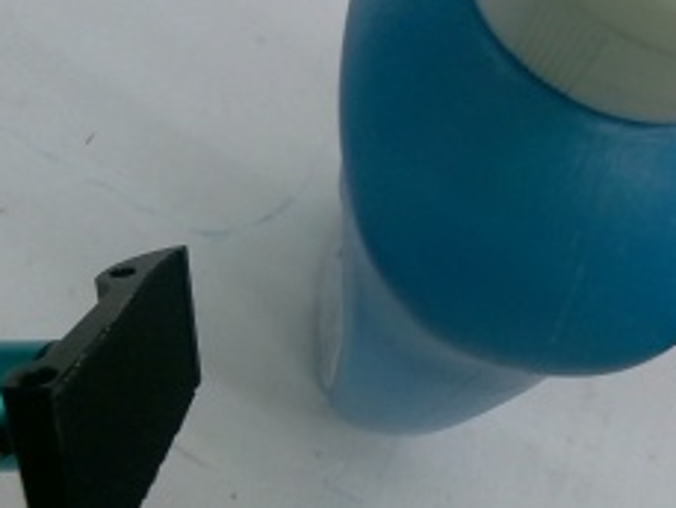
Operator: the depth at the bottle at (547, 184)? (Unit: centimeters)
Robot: 6.0 cm
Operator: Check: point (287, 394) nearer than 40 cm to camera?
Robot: yes
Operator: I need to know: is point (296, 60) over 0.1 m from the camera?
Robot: yes
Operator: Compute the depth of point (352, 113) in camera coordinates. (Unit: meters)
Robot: 0.068 m
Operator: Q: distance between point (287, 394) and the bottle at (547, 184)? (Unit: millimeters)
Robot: 169 mm
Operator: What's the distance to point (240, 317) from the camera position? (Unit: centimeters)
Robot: 22.3 cm
